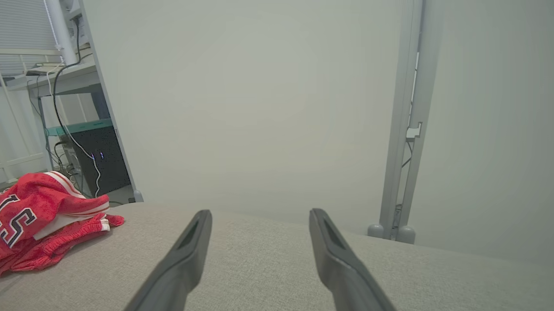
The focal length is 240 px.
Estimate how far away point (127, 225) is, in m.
0.46
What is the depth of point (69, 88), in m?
1.14
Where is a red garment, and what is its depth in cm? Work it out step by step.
Position in the image: (38, 218)
Edge pixels: (10, 188), (56, 263)
Size in pixels = √((56 − 10)² + (263 − 188)²) = 88 px
Actual size ≈ 12.8 cm
Distance from the camera = focal length × actual size / size in pixels = 240 × 12.8 / 88 = 34.9 cm
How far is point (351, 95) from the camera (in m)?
0.55
